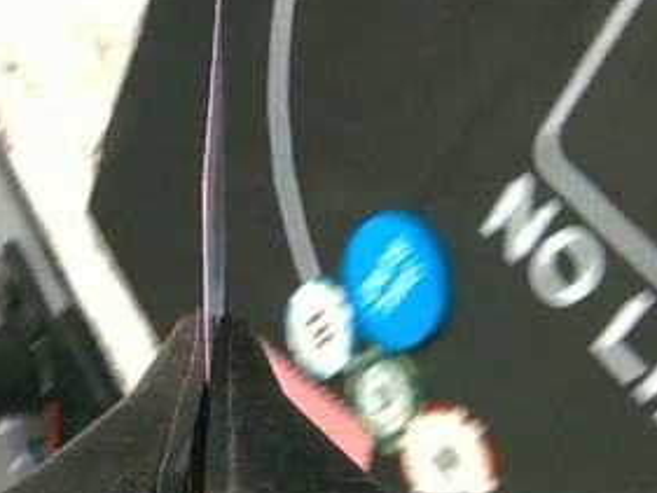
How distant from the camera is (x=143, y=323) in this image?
519 millimetres

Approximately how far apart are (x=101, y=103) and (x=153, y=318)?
0.437 feet

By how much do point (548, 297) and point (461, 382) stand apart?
5.1cm

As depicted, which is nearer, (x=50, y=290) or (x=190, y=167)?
(x=190, y=167)

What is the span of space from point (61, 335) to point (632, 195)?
0.42 metres

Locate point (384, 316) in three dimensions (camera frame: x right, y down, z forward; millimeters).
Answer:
(21, 26, 352)

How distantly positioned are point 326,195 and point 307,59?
57mm

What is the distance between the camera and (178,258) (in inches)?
18.91

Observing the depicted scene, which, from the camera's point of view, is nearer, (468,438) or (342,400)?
(468,438)

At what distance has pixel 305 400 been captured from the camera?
0.41 m

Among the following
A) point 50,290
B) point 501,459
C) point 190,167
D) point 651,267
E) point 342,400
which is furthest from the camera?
point 50,290

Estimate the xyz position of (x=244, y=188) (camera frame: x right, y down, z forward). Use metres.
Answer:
(-0.040, -0.027, 0.426)

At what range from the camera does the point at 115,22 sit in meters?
0.51

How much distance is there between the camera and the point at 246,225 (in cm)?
42.9

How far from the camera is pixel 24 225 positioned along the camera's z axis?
2.135 feet

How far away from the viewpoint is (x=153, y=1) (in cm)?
47.6

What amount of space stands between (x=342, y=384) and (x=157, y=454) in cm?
29.3

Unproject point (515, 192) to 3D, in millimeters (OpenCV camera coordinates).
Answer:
(61, -18, 305)

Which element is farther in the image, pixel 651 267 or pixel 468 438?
pixel 468 438

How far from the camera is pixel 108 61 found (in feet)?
1.72

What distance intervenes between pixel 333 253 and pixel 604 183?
132 mm

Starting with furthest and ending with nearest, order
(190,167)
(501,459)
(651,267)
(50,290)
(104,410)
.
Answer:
(50,290) → (104,410) → (190,167) → (501,459) → (651,267)

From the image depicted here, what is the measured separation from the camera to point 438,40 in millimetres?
323
